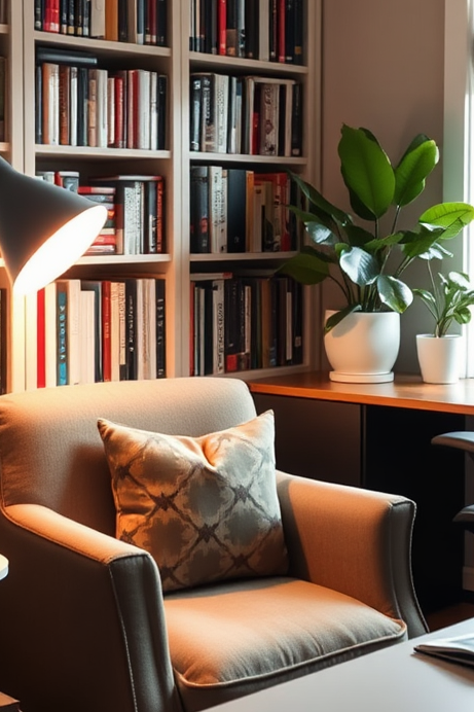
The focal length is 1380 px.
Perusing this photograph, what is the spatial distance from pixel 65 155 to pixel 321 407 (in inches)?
38.3

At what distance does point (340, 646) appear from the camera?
2810 mm

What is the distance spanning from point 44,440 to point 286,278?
4.48 ft

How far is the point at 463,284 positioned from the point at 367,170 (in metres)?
0.42

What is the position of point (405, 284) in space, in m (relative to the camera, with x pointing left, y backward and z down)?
(-0.50, -4.04, -0.21)

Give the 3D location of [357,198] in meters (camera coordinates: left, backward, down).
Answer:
(-0.35, -3.94, -0.45)

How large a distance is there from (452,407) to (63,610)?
1227 mm

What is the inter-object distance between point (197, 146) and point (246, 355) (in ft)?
2.07

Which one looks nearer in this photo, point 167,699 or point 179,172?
point 167,699

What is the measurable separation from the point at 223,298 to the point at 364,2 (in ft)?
3.41

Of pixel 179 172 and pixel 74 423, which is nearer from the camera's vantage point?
pixel 74 423

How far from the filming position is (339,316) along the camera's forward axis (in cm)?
387

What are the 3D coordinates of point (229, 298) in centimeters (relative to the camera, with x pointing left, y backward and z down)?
(2, -395, -16)

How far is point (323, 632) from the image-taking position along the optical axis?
2.80 m

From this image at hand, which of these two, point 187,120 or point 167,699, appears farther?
point 187,120

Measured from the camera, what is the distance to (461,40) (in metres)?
3.95

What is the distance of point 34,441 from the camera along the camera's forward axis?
2991 millimetres

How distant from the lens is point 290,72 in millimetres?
4193

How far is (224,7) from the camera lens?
3.86 meters

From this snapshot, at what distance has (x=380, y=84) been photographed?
415 cm

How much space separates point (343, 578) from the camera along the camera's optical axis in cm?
306

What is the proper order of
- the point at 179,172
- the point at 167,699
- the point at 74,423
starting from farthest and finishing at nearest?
the point at 179,172 > the point at 74,423 > the point at 167,699

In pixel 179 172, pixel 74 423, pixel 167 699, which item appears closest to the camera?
pixel 167 699
